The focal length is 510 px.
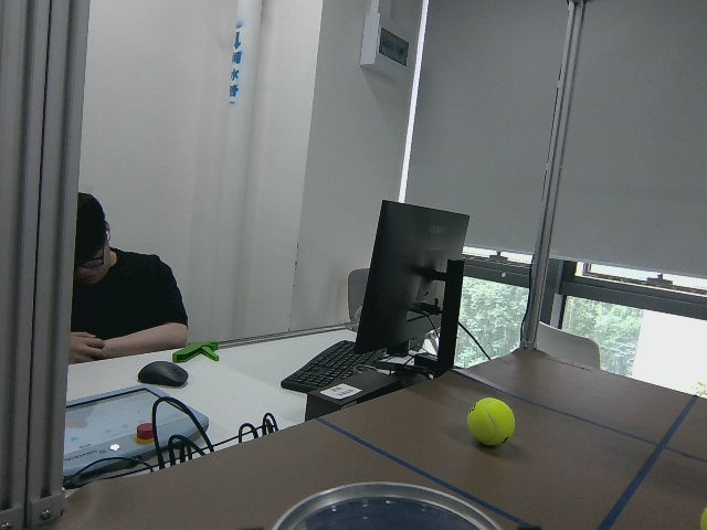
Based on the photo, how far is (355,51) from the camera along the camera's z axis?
2526mm

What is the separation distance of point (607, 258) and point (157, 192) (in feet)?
7.160

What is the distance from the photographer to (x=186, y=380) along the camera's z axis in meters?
1.128

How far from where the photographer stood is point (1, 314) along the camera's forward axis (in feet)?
1.409

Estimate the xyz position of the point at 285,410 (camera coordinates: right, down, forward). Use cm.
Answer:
(-13.9, 29.4, 105.3)

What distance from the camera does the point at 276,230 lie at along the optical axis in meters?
2.481

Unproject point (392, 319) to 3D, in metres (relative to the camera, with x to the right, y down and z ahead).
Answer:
(0.086, 0.116, 1.127)

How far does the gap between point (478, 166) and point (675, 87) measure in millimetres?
926

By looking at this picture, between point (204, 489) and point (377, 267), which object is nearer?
point (204, 489)

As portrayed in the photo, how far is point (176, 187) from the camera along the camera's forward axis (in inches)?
103.37

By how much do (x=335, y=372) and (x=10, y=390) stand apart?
2.889ft

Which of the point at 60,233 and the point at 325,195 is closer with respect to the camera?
the point at 60,233

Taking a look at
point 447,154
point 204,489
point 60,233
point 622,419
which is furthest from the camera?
point 447,154

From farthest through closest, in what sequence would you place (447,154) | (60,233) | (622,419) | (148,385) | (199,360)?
1. (447,154)
2. (199,360)
3. (148,385)
4. (622,419)
5. (60,233)

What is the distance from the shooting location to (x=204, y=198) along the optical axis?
2.693 metres

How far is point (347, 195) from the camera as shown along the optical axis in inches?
103.80

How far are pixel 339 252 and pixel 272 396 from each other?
5.194ft

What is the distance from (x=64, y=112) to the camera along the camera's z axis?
17.41 inches

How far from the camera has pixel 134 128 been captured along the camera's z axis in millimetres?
2422

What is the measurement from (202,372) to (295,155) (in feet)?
4.684

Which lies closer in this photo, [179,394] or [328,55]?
[179,394]

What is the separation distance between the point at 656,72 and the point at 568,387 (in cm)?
181.6

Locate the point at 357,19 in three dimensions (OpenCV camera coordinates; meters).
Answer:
(0.019, -1.213, 2.507)
